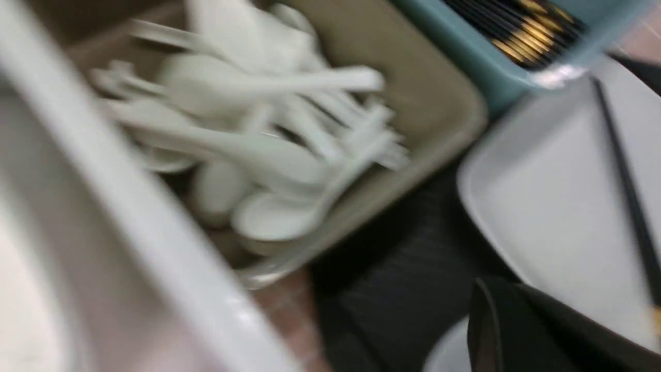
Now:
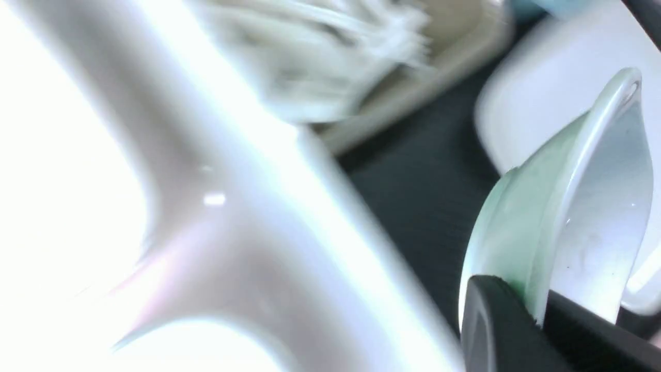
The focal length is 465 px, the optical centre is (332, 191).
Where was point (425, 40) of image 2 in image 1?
[399, 138]
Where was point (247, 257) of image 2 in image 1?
out of view
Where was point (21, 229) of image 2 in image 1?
out of view
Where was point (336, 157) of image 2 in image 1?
[314, 274]
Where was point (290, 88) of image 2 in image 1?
[249, 204]
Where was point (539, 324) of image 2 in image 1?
on the gripper
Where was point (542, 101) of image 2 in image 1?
[552, 187]
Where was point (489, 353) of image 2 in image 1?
on the gripper
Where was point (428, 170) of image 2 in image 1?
[425, 280]
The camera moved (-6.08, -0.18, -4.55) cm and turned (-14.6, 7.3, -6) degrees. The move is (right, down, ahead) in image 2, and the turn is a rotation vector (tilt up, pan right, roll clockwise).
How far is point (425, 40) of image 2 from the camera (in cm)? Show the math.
Same point in image 1: (399, 138)
Lens distortion: small
Without the rotation = (399, 138) rotated by (14.6, -7.3, 6) degrees = (353, 18)
Parallax in x = 353 - 425 = -72 px
Pixels from centre = 353 - 332 = 21 px
Depth = (focal length * move right - pixels from centre * move ahead) / parallax = (465 * (-6.08) - 21 * (-4.55)) / (-72) = (-2827.2 - (-95.55)) / (-72) = -2731.65 / (-72) = 37.9 cm
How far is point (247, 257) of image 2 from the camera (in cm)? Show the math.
Same point in image 1: out of view, so can't triangulate
Depth by eye ~ 34.4 cm
